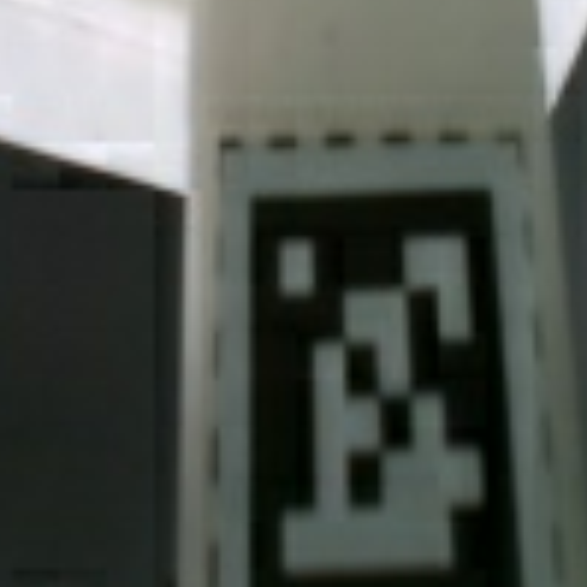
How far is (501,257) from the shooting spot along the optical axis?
0.248 feet

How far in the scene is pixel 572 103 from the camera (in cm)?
20.4

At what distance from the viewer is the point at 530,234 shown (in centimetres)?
7.6

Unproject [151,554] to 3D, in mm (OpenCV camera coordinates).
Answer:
(-44, 46, 297)

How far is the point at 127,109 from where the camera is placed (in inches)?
6.48

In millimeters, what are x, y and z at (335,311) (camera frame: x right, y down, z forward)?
(3, 1, 75)

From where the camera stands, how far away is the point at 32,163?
0.698 feet

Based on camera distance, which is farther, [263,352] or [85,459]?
[85,459]

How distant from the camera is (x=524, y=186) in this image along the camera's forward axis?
77 mm

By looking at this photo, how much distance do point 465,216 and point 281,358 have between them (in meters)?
0.016

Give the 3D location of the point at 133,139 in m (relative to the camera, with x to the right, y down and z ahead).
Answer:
(-0.029, -0.016, 0.168)

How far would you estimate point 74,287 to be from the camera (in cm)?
23.4

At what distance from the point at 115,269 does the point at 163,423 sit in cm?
4.0

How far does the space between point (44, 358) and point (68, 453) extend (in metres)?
0.027

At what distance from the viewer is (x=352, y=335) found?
0.074 metres

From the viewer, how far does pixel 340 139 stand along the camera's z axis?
0.255 ft

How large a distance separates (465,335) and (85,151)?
0.109 meters
